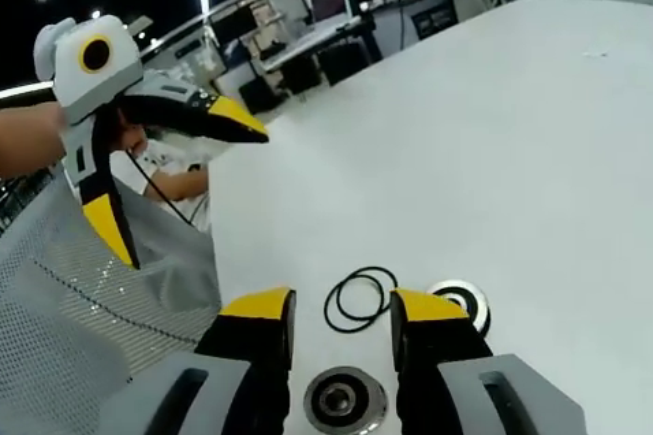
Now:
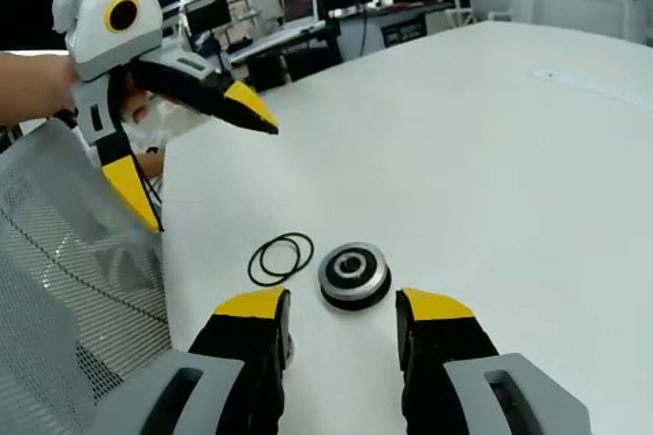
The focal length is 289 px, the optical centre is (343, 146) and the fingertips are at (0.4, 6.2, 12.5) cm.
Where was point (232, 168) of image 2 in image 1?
[276, 183]
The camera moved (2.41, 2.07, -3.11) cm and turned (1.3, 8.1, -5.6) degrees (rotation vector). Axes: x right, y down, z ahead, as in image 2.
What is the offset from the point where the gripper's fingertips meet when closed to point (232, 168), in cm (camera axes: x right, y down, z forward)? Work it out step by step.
Match in image 1: (276, 183)
Lens distortion: too large to triangulate
Depth ≈ 35.0 cm
Right of the camera ≈ -14.2 cm
Down from the camera ≈ 2.9 cm
Offset = (right, down, depth) − fingertips = (-14.2, 2.9, 35.0) − (0.4, 6.2, 12.5) = (-14.6, -3.3, 22.5) cm
Would the fingertips close on that exact spot? no
